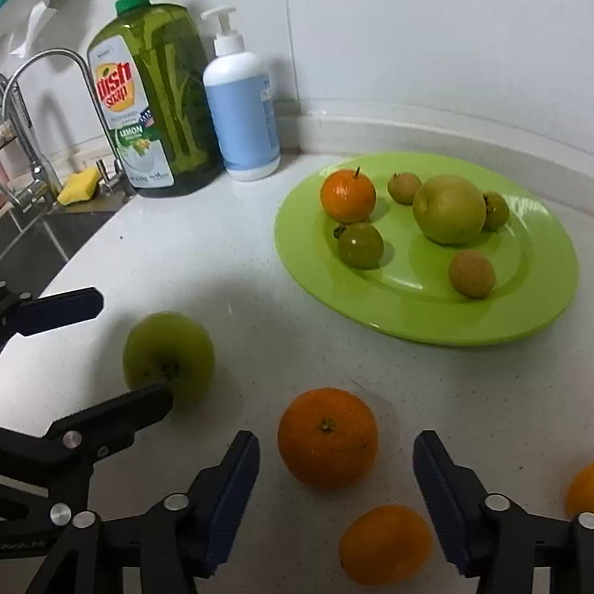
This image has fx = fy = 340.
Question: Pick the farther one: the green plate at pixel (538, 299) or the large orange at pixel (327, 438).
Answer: the green plate

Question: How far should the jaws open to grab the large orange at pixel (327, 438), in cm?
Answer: around 4.0 cm

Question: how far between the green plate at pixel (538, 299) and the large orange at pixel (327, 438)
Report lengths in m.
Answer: around 0.149 m

